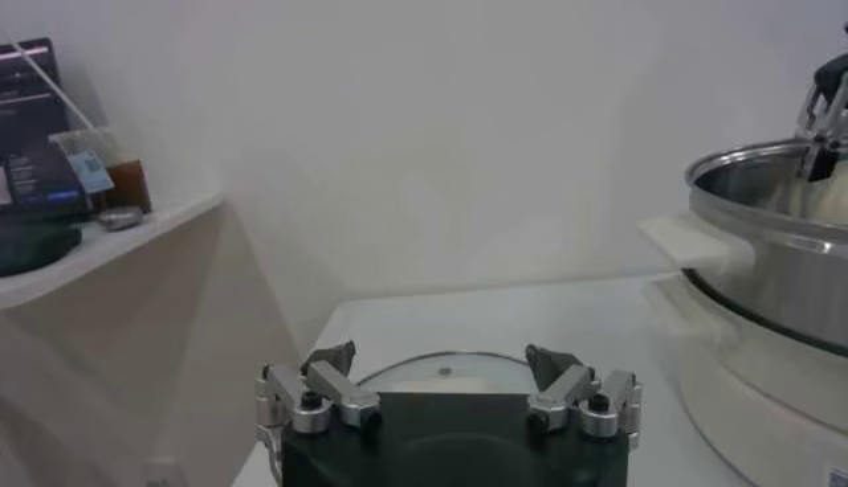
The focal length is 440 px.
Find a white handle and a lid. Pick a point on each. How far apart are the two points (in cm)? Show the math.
White handle: pixel (693, 242), depth ~ 28.9 cm
Lid: pixel (501, 379), depth ~ 47.7 cm
Offset in the image plane ~ 17.4 cm
Depth offset = 47.7 - 28.9 = 18.8 cm
Distance = sqrt(offset in the image plane**2 + depth offset**2) = sqrt(17.4**2 + 18.8**2) = 25.6 cm
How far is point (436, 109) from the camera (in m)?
0.615
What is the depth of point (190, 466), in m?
0.923
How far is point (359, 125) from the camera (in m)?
0.637
